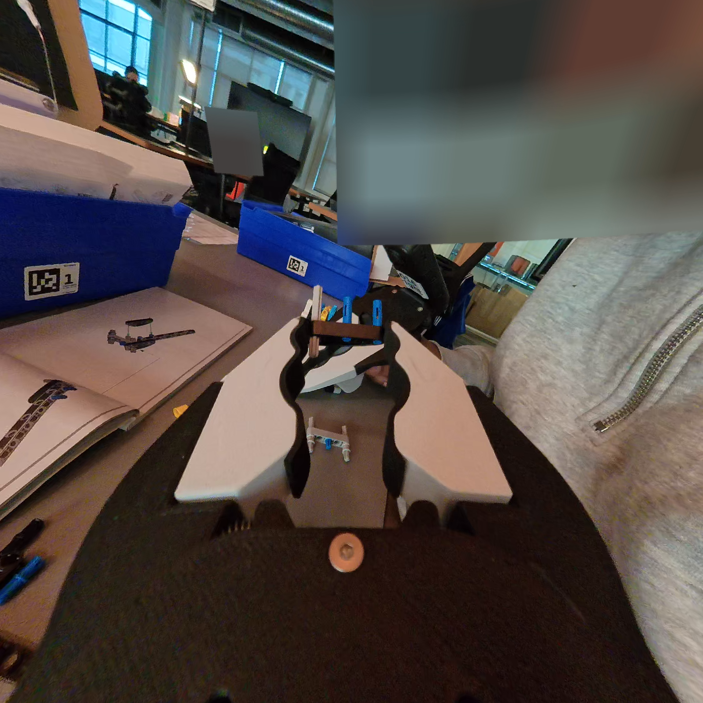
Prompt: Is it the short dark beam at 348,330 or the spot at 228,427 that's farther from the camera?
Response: The short dark beam at 348,330

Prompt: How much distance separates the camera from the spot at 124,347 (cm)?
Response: Approx. 25.2 cm

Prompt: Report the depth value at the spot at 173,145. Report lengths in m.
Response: Approx. 2.306 m

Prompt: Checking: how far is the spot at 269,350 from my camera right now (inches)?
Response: Approx. 4.3 in

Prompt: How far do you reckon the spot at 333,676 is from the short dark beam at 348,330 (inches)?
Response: Approx. 4.7 in

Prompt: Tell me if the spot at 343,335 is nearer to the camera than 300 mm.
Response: Yes

